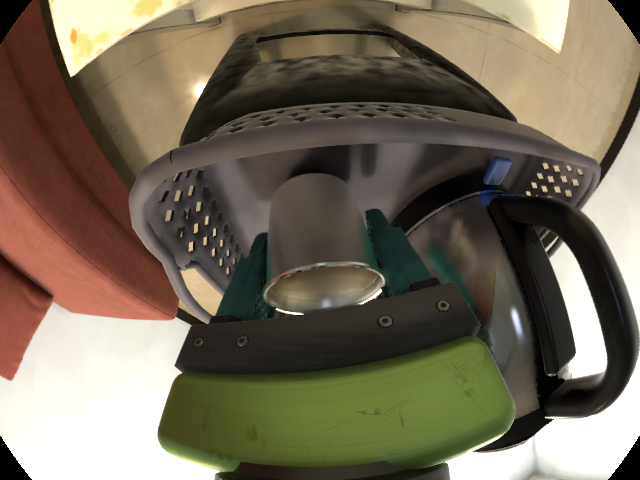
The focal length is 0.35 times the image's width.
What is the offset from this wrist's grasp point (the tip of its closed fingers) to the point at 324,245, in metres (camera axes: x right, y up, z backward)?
(0.001, -0.003, 0.057)

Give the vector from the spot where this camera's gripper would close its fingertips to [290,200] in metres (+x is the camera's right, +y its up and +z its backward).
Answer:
(-0.016, 0.020, 0.036)

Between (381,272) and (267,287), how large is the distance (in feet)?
0.17

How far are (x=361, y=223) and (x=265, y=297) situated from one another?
0.06 meters

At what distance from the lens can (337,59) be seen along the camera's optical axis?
156mm

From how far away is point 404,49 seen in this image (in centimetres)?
33.1

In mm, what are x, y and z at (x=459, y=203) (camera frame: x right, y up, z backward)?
(102, 27, -143)

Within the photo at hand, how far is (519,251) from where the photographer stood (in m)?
0.10

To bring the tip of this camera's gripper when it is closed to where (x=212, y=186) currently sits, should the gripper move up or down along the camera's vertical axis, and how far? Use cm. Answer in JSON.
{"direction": "up", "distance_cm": 3.4}

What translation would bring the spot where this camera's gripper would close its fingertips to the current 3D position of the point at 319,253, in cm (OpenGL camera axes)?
(-0.1, -0.7, 6.0)

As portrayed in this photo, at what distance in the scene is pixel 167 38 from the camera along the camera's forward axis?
296mm

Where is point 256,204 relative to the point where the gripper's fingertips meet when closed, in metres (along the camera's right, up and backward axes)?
(-0.049, 0.026, -0.012)

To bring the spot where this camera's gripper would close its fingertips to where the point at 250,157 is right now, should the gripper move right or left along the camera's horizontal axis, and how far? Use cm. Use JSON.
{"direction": "left", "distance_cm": 4.4}

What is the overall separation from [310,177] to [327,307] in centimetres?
8.0

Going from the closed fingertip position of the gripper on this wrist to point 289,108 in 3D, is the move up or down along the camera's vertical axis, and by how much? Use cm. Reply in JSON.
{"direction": "up", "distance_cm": 6.7}

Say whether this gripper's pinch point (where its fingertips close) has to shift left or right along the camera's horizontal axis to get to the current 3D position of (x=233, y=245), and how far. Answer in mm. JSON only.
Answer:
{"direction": "left", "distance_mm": 70}

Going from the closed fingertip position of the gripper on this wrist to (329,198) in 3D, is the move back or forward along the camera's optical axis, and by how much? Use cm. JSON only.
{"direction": "back", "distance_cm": 3.9}

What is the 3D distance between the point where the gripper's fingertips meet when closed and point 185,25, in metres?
0.39

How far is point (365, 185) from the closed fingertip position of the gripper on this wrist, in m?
0.05

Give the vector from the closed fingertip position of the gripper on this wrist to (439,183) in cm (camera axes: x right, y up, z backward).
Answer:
(9.4, 4.4, -0.5)
